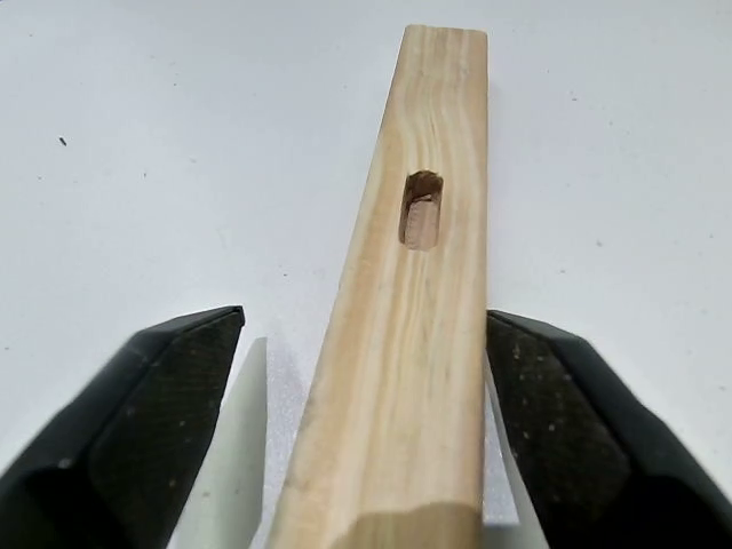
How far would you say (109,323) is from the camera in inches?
4.34

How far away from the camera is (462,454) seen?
0.221 ft

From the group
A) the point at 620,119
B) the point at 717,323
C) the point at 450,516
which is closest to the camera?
the point at 450,516

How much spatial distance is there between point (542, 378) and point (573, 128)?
0.123 m

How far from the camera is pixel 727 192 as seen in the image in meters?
0.123

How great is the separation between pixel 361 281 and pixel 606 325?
72 millimetres

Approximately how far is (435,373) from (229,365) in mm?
55

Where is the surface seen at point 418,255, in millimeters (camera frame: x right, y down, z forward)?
(14, -10, 91)

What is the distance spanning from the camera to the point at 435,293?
8.5cm

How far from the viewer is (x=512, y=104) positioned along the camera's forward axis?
0.154 metres

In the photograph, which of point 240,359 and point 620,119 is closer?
point 240,359

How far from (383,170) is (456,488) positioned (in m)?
0.085

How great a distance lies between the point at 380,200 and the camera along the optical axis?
3.93 inches

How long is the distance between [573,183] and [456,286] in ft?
0.259

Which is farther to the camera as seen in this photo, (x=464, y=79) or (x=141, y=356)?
(x=464, y=79)

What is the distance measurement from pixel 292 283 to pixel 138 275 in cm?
5.3

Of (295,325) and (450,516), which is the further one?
(295,325)

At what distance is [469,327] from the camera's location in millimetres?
80

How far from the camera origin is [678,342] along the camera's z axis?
97mm

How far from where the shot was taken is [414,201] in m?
0.108

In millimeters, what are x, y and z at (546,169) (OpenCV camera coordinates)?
(69, -47, 132)

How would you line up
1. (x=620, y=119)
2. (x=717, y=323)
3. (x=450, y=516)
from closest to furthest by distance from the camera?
(x=450, y=516), (x=717, y=323), (x=620, y=119)

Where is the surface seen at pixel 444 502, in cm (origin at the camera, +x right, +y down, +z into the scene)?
(1.5, 3.8, 6.4)
